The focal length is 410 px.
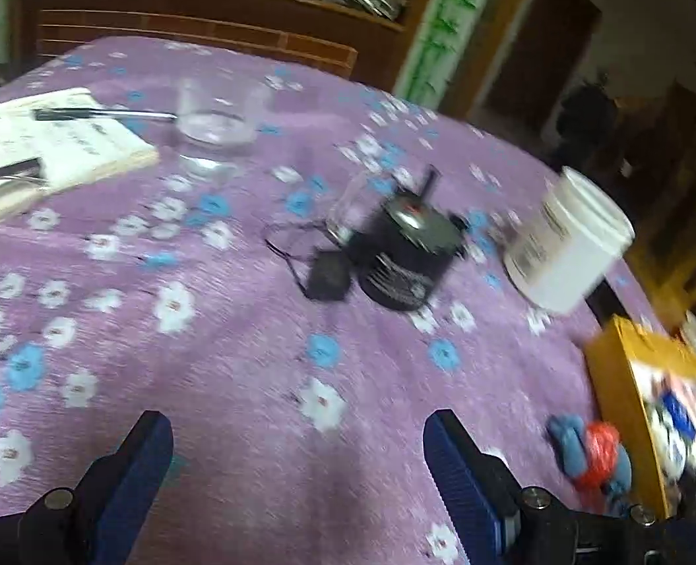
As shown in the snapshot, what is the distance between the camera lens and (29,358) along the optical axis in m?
0.143

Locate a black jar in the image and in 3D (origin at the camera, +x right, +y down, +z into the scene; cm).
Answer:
(406, 254), at (3.5, -1.7, 24.3)

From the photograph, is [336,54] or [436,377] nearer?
[436,377]

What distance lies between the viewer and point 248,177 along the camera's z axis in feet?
1.039

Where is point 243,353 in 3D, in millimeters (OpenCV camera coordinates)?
(-53, 36, 201)

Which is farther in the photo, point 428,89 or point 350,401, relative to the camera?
point 428,89

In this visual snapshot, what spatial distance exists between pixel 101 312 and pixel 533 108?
210.99 inches

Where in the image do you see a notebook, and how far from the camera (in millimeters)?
(33, 139), 254 millimeters

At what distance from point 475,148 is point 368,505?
0.570 metres

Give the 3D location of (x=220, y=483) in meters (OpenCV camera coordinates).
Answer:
(-0.052, 0.085, 0.150)

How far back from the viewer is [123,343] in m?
0.176

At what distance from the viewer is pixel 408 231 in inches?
9.47

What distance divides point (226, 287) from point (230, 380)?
0.060 meters

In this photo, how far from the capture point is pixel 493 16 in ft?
3.359

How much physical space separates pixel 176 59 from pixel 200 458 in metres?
0.531

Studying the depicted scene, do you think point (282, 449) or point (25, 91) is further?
point (25, 91)

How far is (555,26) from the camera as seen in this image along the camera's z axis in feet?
12.096

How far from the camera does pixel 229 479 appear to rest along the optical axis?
153 millimetres

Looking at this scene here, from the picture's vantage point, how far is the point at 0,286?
166 millimetres

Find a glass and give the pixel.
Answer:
(218, 119)

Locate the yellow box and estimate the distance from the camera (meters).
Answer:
(621,376), 0.257 meters
